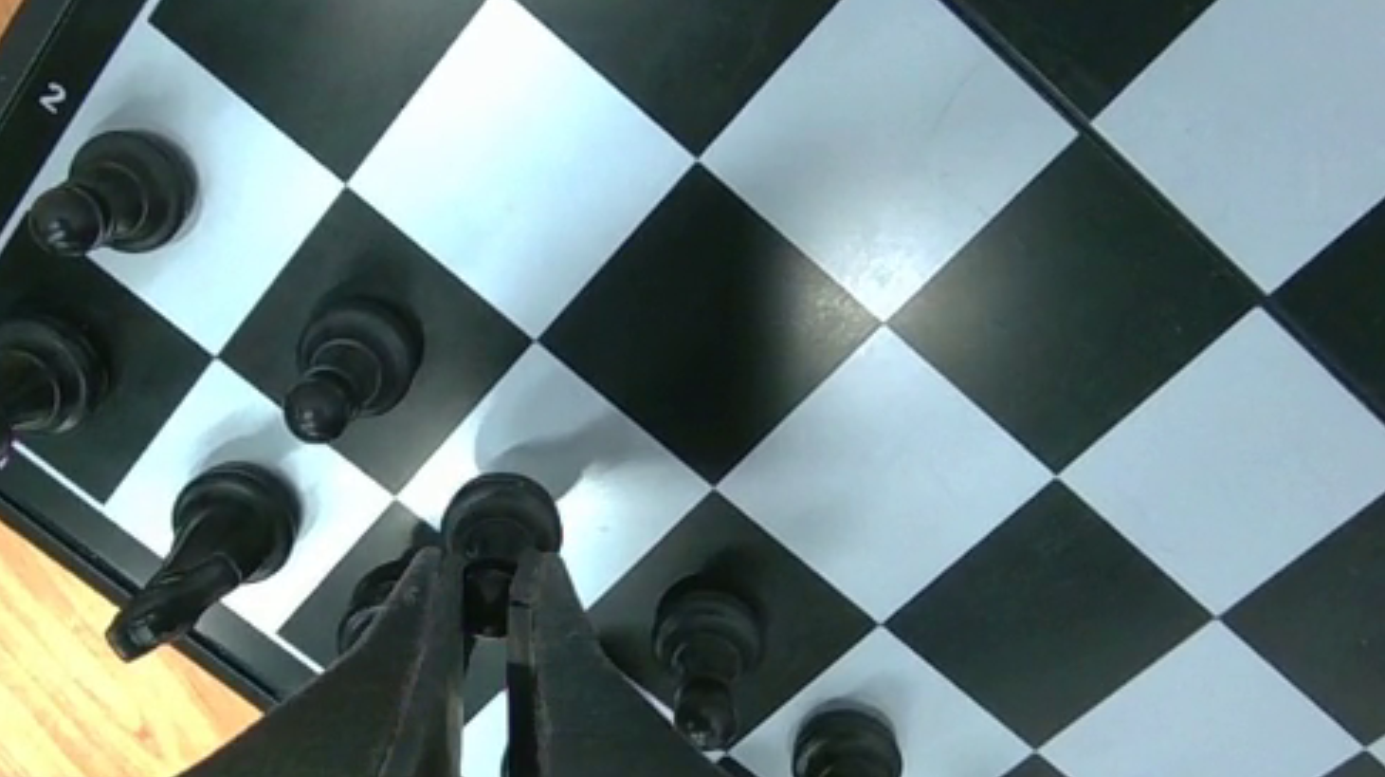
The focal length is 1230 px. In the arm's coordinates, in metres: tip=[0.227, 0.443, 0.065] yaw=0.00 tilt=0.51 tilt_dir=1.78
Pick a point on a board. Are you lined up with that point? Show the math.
Board: at (1028, 155)
Going straight down, the gripper lands at: (518, 504)
Gap right in the image ≈ 0.061 m
Gap up in the image ≈ 0.049 m
Image right, in the arm's axes = (cos(yaw), sin(yaw)) = (cos(0.00), sin(0.00)) = (1.000, 0.000)
Image up, in the arm's axes = (-sin(yaw), cos(yaw)) = (0.000, 1.000)
Move = gap right × image right + gap up × image up = 0.061 × (1.000, 0.000) + 0.049 × (0.000, 1.000) = (0.061, 0.049) m
New position = tip + move = (0.227, 0.443) + (0.061, 0.049) = (0.288, 0.492) m
Distance to move = √(0.061² + 0.049²) = 0.078 m
Lined up (within 0.02 m)? 0.078 ≥ 0.02, so no
